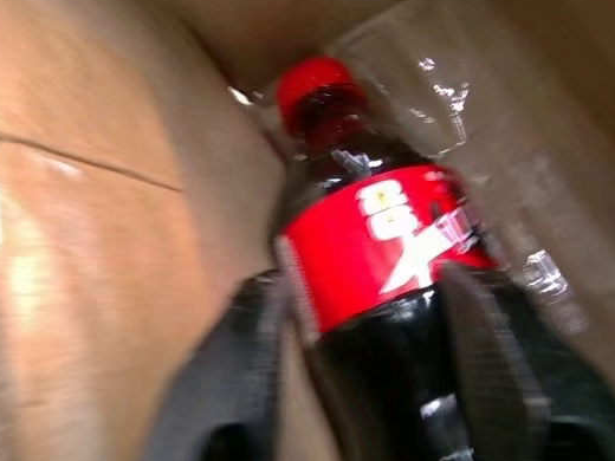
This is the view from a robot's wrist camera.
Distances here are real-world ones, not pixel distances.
As the crow flies, the spot at pixel (480, 248) to the spot at pixel (402, 292) is 2.6cm.
Subtracting the depth of the spot at pixel (544, 434) from that of the spot at pixel (447, 253) gives 4.6cm.
The estimated depth of the spot at pixel (306, 287) from the camera is 11.2cm.
When the spot at pixel (402, 292) and the spot at pixel (292, 210) are compared by distance to the camera, the closer is the spot at pixel (402, 292).
Measured in 3D, the distance from the spot at pixel (423, 381) to the spot at pixel (306, 287) is 3.4cm.
